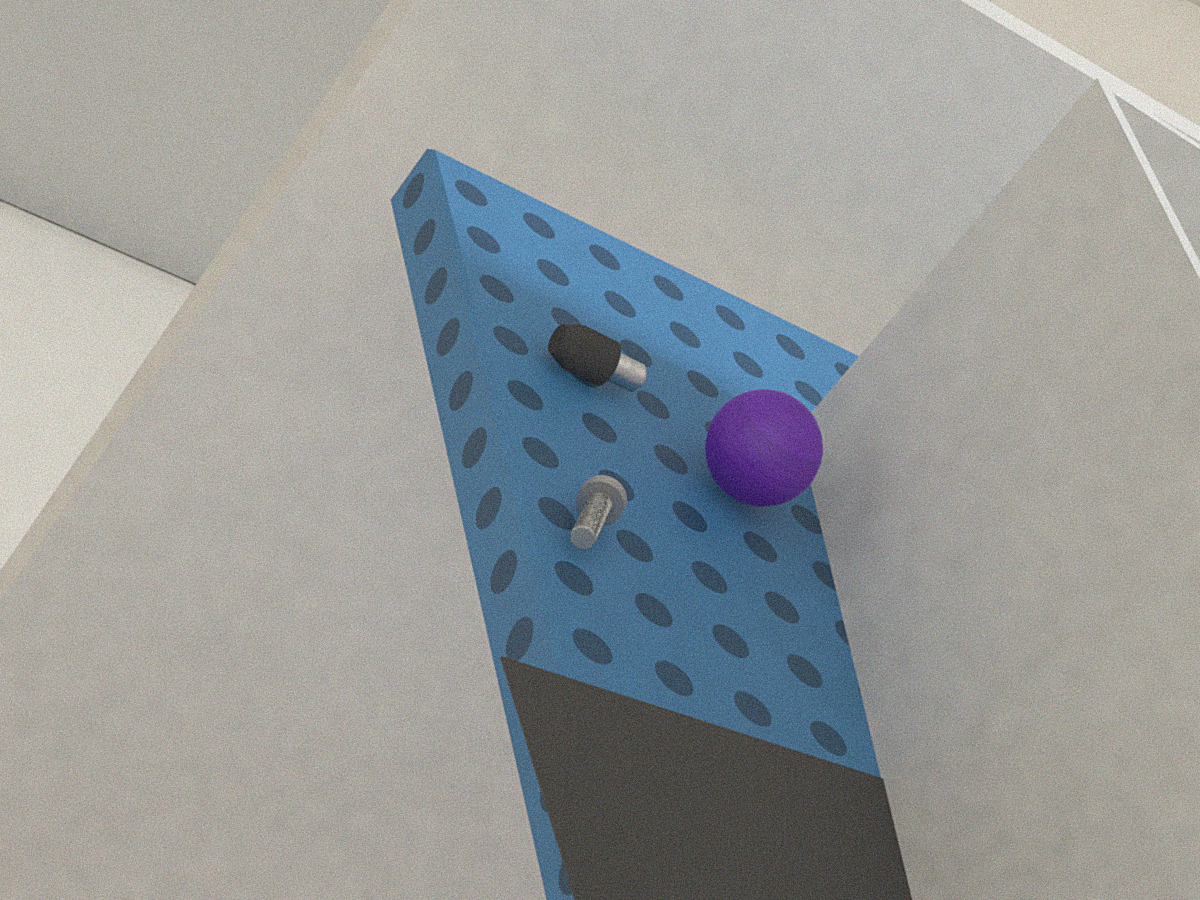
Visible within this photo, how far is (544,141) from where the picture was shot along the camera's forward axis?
3.369ft

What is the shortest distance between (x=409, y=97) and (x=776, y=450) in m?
0.245

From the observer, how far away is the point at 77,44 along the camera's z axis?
1.904m

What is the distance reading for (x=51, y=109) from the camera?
1934 mm

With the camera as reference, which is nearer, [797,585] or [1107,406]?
[1107,406]

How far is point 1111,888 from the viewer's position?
26.49 inches

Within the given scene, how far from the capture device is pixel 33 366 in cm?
184.1

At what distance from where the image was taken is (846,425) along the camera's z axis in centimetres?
91.8

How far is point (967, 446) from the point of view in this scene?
838 millimetres

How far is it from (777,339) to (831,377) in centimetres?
2.6

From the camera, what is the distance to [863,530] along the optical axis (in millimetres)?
872

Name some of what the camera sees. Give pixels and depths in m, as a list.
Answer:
- bolt [597, 509]: 0.786 m
- ball [764, 447]: 0.850 m

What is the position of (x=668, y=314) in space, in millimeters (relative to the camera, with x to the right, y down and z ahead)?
(25, -50, 956)

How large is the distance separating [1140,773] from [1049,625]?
77mm

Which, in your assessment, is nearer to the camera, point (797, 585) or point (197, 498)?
point (797, 585)

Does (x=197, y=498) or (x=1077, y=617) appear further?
(x=197, y=498)

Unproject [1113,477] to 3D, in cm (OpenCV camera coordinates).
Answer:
(15.1, 0.8, 75.8)

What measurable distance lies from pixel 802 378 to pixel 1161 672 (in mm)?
313
